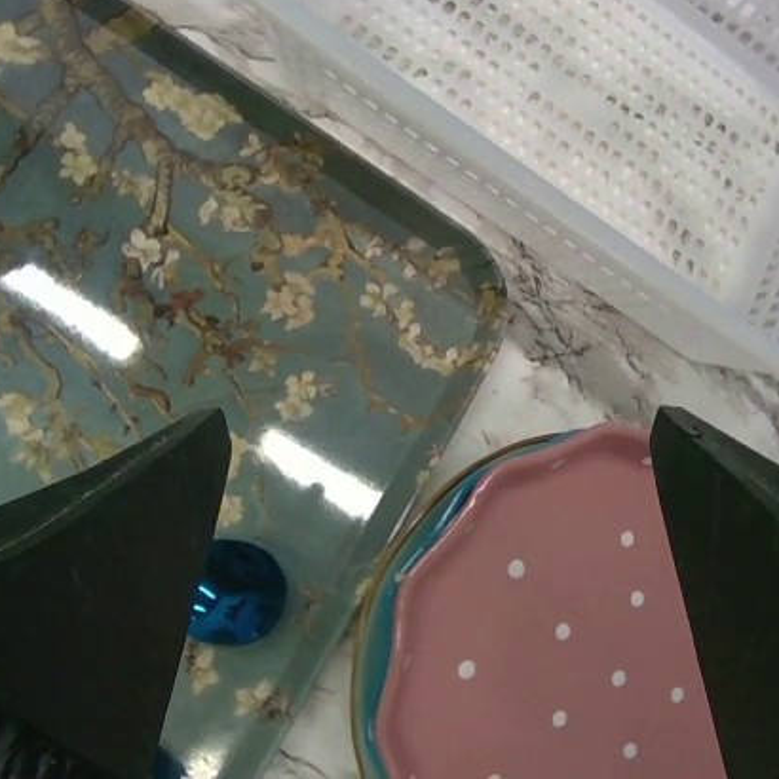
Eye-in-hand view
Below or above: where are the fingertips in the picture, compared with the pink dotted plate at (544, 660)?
above
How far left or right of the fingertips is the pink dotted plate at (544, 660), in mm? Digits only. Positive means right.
36
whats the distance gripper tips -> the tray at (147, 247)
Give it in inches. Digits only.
9.1
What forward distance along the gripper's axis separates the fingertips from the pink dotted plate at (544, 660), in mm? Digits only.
6
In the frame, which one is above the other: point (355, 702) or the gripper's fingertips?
the gripper's fingertips
